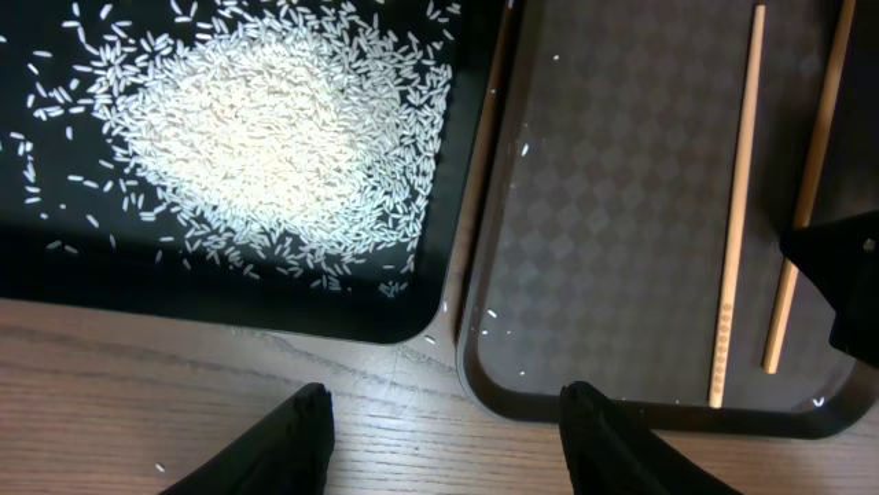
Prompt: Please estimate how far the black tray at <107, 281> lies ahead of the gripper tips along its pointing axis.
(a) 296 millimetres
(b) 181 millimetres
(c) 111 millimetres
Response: c

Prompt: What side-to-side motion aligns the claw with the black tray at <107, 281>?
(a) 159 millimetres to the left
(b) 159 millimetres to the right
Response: a

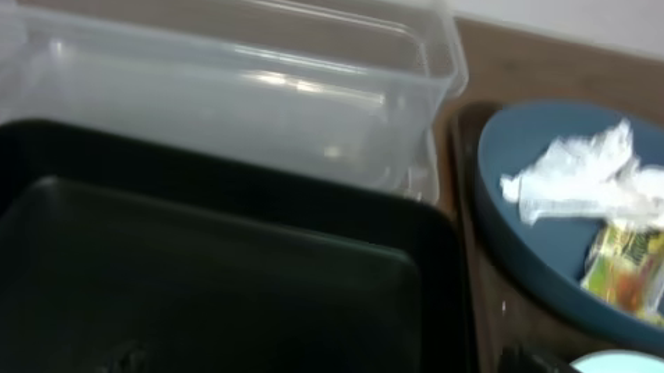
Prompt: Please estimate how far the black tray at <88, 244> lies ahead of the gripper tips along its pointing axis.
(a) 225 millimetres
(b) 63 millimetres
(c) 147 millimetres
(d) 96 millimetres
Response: c

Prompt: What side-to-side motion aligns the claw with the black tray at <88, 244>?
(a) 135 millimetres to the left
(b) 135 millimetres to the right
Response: a

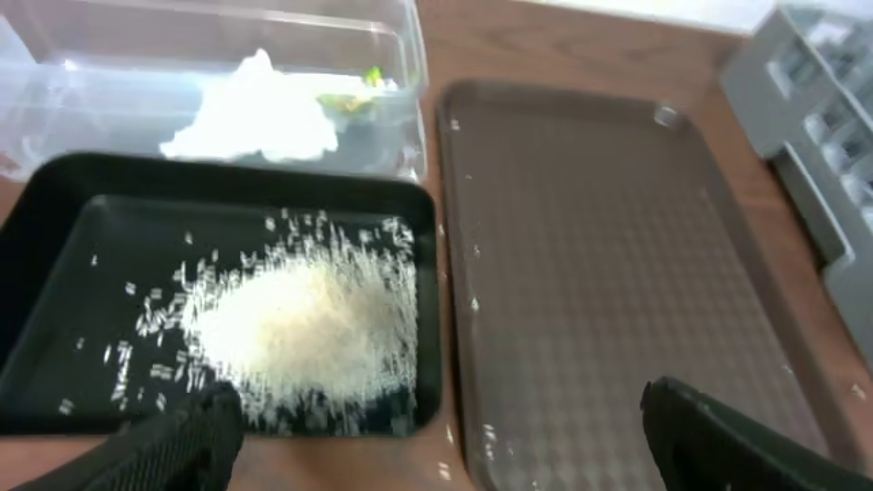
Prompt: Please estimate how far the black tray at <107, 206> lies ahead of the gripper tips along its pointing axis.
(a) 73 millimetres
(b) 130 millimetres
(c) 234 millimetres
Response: c

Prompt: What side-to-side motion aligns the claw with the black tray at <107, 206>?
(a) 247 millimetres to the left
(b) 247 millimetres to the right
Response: a

